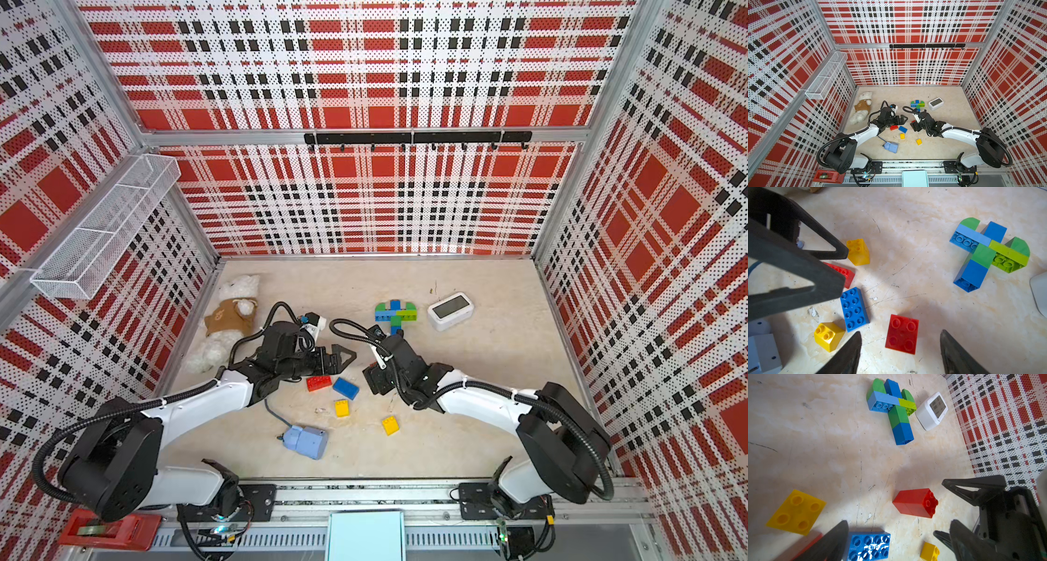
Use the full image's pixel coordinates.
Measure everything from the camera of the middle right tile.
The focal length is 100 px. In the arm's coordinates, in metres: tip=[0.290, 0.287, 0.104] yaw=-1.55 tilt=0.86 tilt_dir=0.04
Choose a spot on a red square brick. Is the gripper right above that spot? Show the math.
Red square brick: at (901, 333)
Going straight down, the gripper lands at: (899, 337)
Error right in the image ~ 0.003 m
Error up in the image ~ 0.004 m
Image right, in the arm's axes = (cos(yaw), sin(yaw)) = (cos(-1.55), sin(-1.55)) = (0.021, -1.000)
Image up, in the arm's axes = (-sin(yaw), cos(yaw)) = (1.000, 0.021)
Move = error right * image right + error up * image up = 0.003 * (0.021, -1.000) + 0.004 * (1.000, 0.021) = (0.004, -0.003) m
Target = tip + move = (0.290, 0.287) + (0.004, -0.003) = (0.294, 0.284) m
Length of the move = sqrt(0.004**2 + (-0.003)**2) = 0.005 m
Lined up (within 0.02 m)? 0.005 < 0.02, so yes
